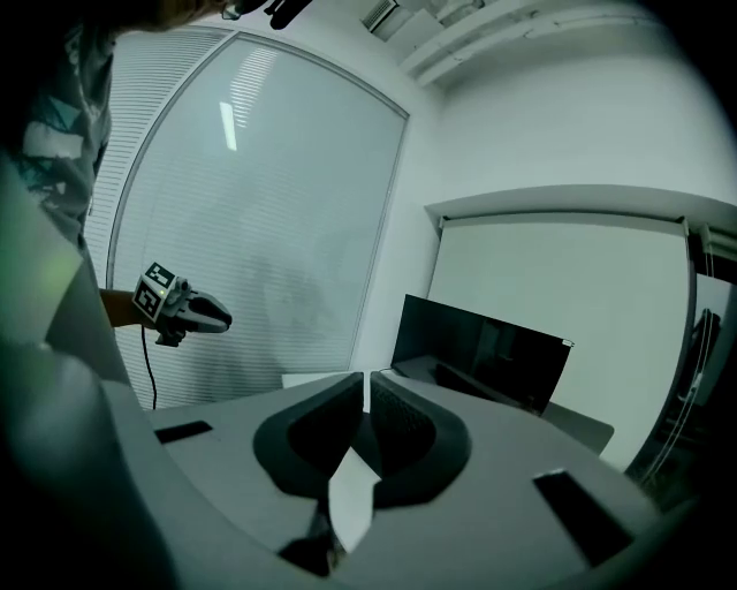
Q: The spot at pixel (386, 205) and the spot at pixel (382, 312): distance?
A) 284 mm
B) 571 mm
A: B
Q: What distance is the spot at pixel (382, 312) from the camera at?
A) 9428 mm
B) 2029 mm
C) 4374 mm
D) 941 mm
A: D
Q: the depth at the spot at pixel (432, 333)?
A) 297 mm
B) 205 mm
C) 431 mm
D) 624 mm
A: D
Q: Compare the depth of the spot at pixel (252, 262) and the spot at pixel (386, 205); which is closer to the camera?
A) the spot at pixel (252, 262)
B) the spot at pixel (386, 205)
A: A
